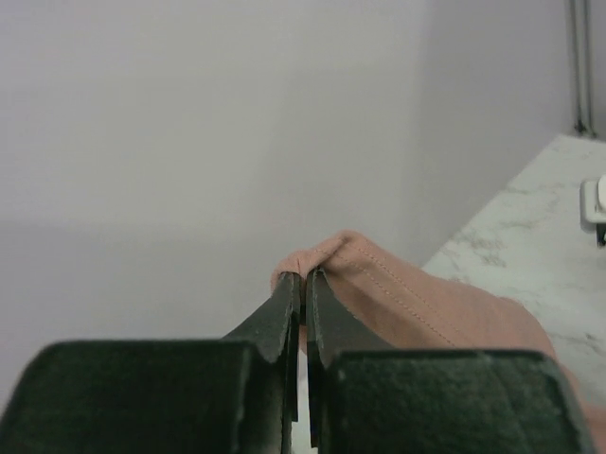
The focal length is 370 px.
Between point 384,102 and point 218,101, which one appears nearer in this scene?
point 218,101

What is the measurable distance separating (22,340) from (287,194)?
1.359ft

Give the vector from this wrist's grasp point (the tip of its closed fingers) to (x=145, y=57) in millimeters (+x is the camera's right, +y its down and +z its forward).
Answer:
(-188, -219, 279)

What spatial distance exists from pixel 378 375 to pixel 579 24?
3.149 ft

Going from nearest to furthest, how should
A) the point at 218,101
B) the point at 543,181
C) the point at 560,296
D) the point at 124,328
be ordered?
the point at 218,101, the point at 124,328, the point at 560,296, the point at 543,181

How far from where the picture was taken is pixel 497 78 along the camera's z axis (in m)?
0.701

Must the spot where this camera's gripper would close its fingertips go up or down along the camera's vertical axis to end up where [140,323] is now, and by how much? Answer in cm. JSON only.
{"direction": "down", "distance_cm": 12.7}

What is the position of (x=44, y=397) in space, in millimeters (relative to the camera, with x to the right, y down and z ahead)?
(-22, 14, 31)

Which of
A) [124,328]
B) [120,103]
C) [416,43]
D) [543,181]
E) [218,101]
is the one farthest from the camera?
[543,181]

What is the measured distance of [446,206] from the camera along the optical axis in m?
0.780

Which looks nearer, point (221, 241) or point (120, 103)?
point (120, 103)

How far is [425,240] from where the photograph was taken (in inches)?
31.20

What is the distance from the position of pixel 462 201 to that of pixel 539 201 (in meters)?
0.155

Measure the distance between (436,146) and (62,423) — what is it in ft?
2.418

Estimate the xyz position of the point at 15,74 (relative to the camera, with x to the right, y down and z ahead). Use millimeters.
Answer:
(-304, -160, 381)

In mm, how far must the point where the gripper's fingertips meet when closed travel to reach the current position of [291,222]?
467

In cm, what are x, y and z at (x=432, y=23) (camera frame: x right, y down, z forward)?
(19.8, -32.9, 58.8)

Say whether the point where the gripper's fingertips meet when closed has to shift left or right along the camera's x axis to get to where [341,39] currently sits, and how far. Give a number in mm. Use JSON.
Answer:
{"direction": "right", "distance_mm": 49}

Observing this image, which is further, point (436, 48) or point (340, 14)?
point (436, 48)

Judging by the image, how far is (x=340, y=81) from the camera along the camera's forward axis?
1.823ft

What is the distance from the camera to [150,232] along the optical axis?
512 millimetres

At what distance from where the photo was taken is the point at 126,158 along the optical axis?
1.513 feet

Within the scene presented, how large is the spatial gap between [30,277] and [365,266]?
1.604 feet

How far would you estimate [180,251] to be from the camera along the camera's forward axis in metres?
0.543

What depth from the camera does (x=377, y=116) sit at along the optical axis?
611mm

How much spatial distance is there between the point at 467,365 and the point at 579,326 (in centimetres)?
71.1

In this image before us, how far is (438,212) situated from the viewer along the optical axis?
77.5 cm
